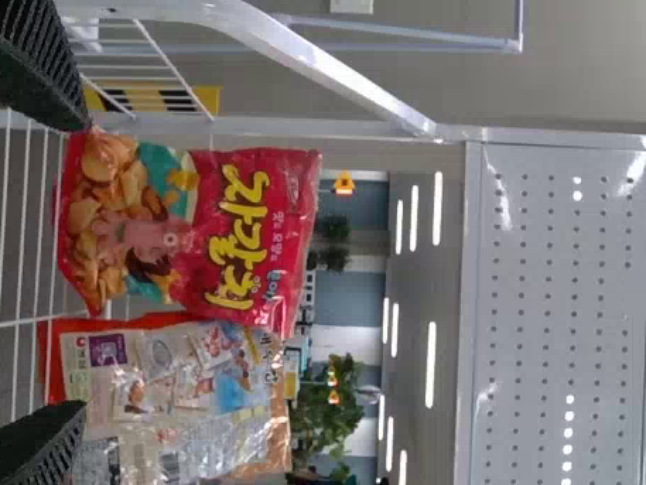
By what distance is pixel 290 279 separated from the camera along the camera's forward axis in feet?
1.601

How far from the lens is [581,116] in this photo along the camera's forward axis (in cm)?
154.1

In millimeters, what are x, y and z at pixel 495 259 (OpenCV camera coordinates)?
(163, 17, 531)

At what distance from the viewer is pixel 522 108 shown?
1.550 metres

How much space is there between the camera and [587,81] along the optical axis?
60.80 inches

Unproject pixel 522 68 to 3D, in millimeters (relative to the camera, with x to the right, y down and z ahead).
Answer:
(545, -476, 1553)

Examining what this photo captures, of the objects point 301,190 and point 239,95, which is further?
point 239,95

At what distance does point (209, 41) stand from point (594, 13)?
3.477ft

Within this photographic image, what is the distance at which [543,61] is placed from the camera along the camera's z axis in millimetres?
1552

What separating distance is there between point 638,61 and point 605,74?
0.093 m

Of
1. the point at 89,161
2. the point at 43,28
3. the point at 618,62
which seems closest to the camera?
the point at 43,28

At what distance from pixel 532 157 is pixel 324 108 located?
1.092 m

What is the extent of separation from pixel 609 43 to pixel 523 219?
1284 millimetres

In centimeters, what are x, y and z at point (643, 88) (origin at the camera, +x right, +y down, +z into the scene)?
(86.8, -41.7, 153.7)

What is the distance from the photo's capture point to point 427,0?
156.7 centimetres

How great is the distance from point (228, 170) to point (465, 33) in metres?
1.285

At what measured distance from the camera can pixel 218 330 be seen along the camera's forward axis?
0.487 meters

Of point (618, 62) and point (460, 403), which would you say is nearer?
point (460, 403)

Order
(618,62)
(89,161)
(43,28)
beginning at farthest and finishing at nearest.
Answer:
(618,62)
(89,161)
(43,28)

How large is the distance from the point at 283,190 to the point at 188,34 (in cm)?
125.7

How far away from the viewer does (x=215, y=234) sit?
47.9cm

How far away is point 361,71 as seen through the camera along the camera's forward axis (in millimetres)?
1565

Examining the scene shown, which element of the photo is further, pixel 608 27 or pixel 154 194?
pixel 608 27
